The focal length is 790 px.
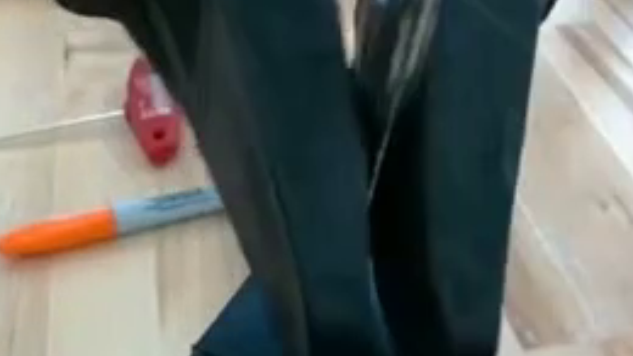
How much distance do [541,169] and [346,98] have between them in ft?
1.100

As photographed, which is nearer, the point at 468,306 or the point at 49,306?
the point at 468,306

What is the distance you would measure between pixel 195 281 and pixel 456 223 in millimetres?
275

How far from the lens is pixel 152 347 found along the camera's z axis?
308 mm

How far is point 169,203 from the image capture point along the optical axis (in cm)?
35.4

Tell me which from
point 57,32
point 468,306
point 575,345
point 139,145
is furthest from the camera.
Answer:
point 57,32

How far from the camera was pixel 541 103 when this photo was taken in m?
0.431

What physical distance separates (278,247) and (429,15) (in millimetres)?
25

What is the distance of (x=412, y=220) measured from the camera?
7.0 centimetres

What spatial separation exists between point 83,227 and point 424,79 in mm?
293

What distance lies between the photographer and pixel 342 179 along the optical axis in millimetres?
71

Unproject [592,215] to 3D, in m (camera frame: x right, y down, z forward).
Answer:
(0.124, 0.017, 0.369)

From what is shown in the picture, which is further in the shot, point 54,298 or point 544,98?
point 544,98

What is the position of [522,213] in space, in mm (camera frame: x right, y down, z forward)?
(93, 16, 370)

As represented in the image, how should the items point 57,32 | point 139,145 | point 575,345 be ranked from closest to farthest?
point 575,345
point 139,145
point 57,32

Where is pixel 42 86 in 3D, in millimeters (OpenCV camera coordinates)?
(-155, -52, 434)

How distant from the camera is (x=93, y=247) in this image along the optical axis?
0.346 m

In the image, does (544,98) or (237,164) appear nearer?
(237,164)

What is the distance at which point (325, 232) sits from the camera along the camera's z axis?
7.0cm

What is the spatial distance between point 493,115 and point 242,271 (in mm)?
273

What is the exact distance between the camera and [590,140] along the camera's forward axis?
40.9 centimetres

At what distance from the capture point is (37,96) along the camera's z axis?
426mm
